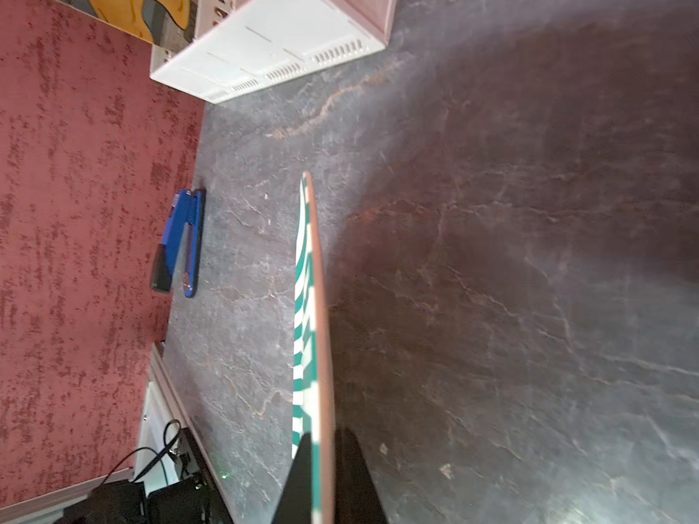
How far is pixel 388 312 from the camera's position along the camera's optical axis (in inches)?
9.61

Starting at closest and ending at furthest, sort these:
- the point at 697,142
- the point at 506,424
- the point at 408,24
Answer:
the point at 697,142
the point at 506,424
the point at 408,24

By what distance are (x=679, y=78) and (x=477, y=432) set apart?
182 millimetres

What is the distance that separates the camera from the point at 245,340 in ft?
1.265

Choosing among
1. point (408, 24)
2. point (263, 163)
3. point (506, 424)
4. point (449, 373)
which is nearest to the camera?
point (506, 424)

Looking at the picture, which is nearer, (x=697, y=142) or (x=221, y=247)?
(x=697, y=142)

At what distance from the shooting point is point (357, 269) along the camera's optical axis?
0.268m

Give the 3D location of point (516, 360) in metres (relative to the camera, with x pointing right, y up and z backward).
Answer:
(0.089, -0.049, -0.185)

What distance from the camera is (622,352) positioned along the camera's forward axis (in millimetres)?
157

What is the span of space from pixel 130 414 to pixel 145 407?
0.154 ft

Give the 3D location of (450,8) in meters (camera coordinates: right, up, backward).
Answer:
(0.066, 0.156, -0.223)

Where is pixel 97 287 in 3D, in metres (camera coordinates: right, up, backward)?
(-0.437, -0.041, -0.540)

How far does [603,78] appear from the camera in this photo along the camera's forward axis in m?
0.167

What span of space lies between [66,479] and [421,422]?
30.63 inches

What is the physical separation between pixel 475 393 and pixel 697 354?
0.094 metres

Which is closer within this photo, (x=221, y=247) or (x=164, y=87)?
(x=221, y=247)

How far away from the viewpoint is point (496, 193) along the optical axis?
0.648 ft

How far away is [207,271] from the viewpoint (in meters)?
0.471

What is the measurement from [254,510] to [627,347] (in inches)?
14.66

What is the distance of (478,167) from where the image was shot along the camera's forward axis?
0.206 meters

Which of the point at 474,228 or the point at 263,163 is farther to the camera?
the point at 263,163

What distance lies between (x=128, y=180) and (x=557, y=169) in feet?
1.941

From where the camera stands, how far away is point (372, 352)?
252 millimetres
